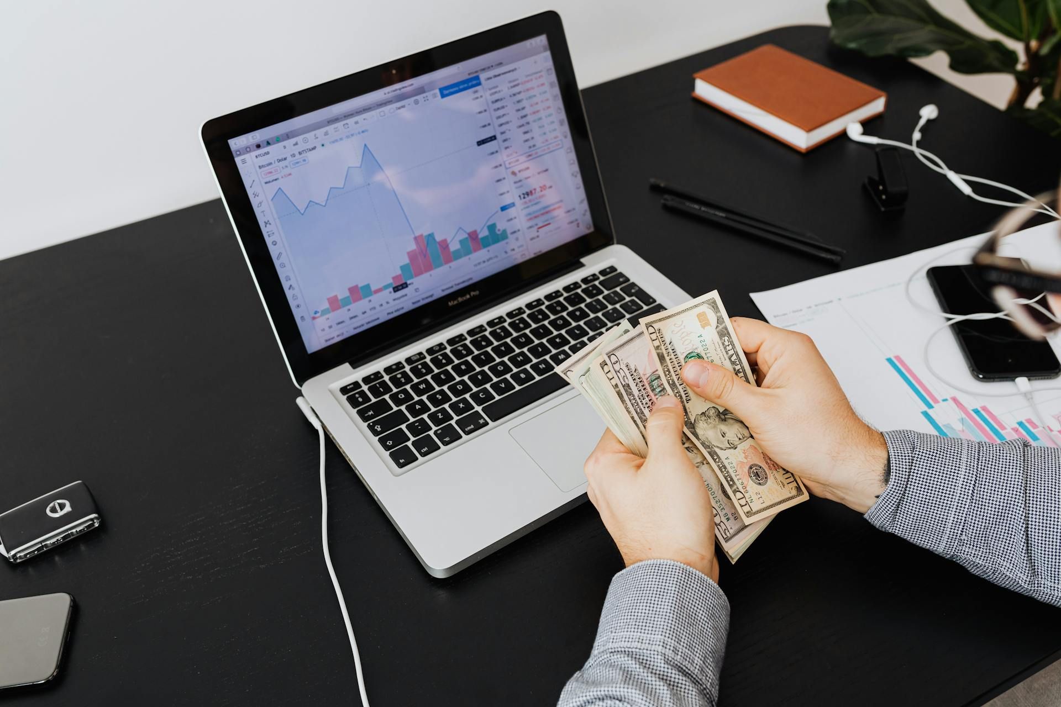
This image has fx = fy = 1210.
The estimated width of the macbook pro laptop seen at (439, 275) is 36.7 cm.
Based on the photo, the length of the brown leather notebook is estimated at 18.3 cm.
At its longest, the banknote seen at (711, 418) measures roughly 15.3 cm.
